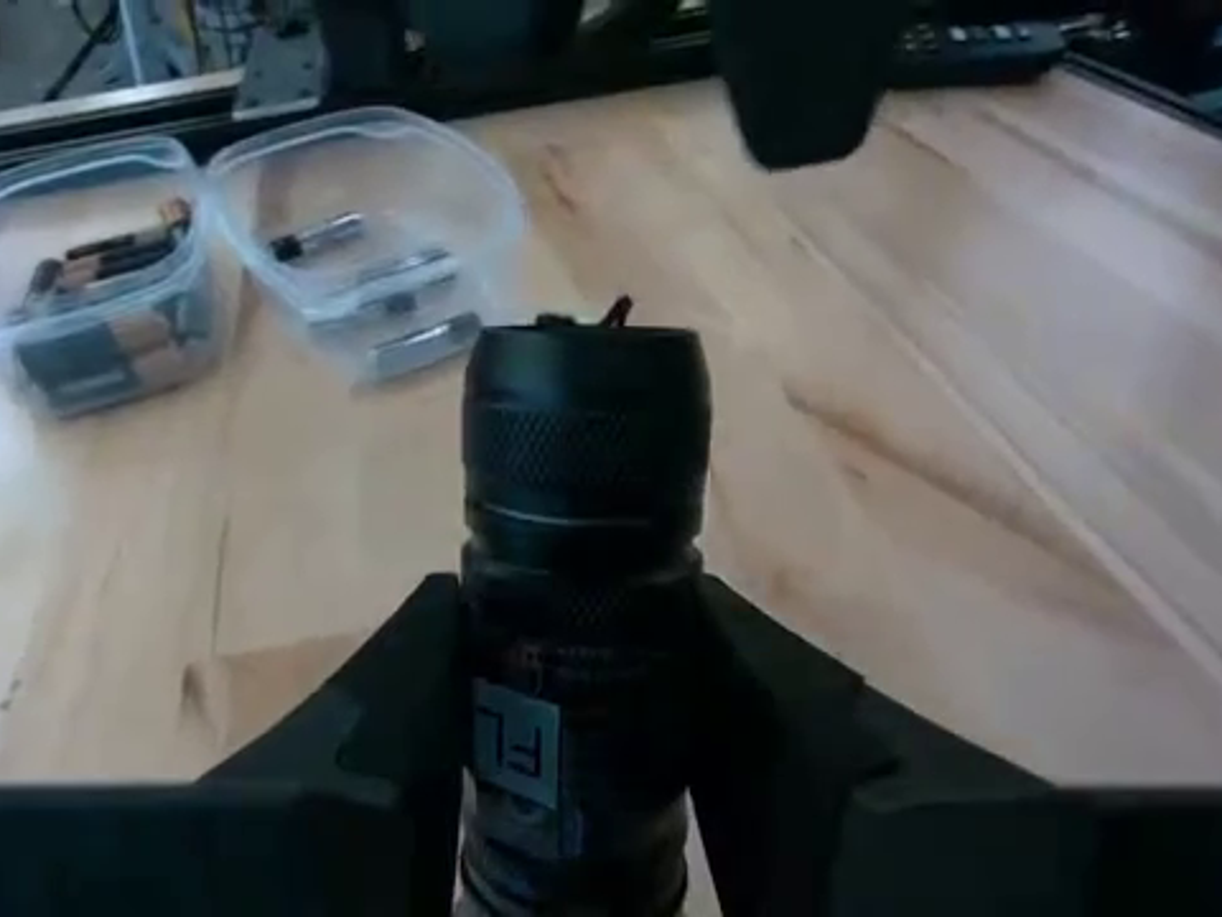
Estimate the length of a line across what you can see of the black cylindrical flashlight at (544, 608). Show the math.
Physical span ≈ 2.4 cm
Endpoints: (466, 608), (687, 609)
Span in pixels = √((687 − 466)² + (609 − 608)²) = 221 px
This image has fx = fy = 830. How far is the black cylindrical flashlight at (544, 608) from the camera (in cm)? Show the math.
Depth = focal length × physical span ÷ span in pixels = 830 × 2.4 ÷ 221 = 9.0 cm
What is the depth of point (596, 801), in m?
0.09
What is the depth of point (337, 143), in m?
0.46
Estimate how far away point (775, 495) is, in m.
0.23
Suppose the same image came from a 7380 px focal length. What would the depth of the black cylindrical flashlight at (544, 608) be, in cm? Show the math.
Depth = focal length × physical span ÷ span in pixels = 7380 × 2.4 ÷ 221 = 80.1 cm
